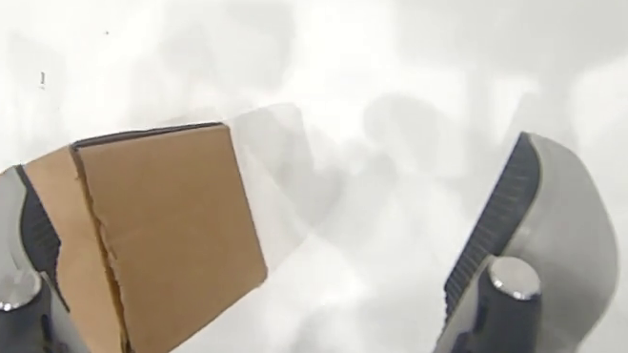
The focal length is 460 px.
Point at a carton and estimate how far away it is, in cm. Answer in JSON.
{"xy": [172, 228], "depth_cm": 17.6}
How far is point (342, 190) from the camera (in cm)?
18.9
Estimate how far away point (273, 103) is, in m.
0.202
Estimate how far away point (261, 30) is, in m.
0.200
